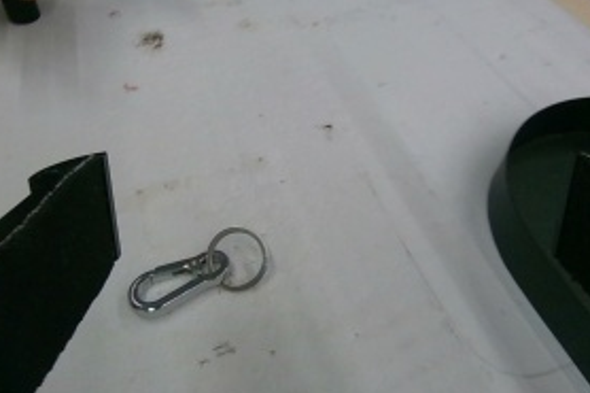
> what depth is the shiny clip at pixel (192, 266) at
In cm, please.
It's roughly 22.1 cm from the lens.
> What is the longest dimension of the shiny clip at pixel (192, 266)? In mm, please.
That's around 47 mm.
